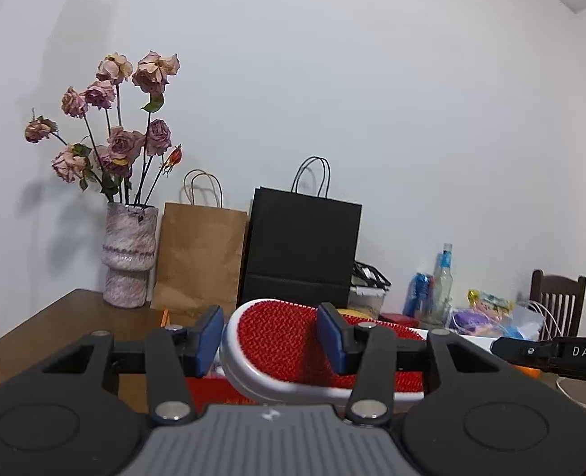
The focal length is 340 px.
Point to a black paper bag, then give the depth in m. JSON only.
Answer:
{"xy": [301, 249], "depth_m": 0.770}

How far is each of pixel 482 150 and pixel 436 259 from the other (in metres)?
0.411

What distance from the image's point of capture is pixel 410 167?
3.035 ft

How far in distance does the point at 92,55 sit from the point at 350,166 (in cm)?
80.0

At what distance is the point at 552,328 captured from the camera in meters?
0.946

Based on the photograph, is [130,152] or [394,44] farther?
[394,44]

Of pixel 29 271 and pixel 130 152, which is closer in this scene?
pixel 130 152

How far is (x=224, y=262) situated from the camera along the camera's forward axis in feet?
2.530

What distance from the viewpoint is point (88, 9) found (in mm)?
687

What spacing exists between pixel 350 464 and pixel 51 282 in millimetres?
983

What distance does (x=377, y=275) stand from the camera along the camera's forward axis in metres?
0.871

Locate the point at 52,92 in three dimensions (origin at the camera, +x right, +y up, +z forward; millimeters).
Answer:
(-673, 409, 698)

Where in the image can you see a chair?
[559, 305]

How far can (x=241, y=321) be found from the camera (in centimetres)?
15.1

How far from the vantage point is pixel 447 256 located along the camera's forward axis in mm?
933

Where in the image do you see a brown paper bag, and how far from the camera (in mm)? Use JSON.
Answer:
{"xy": [200, 258], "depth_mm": 767}

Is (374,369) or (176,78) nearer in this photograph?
(374,369)

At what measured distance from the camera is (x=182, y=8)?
752mm

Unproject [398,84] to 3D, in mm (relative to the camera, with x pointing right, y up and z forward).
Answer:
(321, 455, 896)

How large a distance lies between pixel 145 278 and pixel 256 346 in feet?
2.277
